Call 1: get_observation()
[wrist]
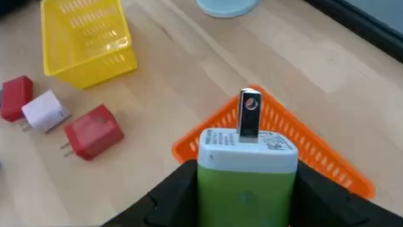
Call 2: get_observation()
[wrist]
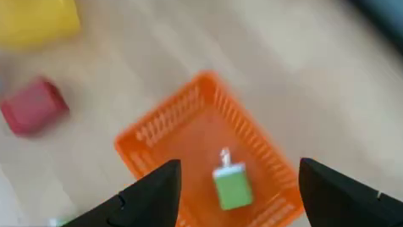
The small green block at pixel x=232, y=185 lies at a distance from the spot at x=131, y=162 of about ninety-five millimetres.
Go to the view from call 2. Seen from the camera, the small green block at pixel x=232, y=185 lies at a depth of two hundred fifty-seven millimetres.
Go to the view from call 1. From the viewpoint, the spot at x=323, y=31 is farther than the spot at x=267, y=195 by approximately two hundred ninety-four millimetres.
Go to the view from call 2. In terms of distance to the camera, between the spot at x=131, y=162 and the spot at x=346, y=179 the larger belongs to the spot at x=131, y=162.
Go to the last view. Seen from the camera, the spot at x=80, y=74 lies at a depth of three hundred forty millimetres.
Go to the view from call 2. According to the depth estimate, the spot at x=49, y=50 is three hundred fifty-three millimetres from the camera.
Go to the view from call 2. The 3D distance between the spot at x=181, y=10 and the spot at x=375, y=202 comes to three hundred twenty-three millimetres.
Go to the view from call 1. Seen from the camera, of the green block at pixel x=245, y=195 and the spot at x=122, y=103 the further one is the spot at x=122, y=103.
